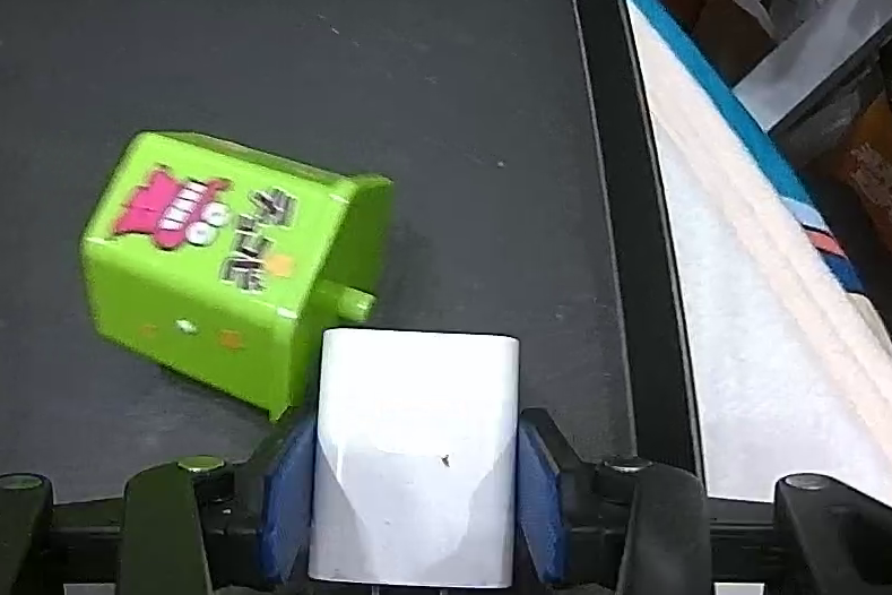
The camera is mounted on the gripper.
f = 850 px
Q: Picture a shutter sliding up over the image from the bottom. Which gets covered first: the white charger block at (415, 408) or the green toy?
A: The white charger block.
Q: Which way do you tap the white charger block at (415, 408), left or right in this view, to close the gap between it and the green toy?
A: Left.
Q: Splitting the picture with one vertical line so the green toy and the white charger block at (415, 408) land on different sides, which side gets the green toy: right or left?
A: Left.
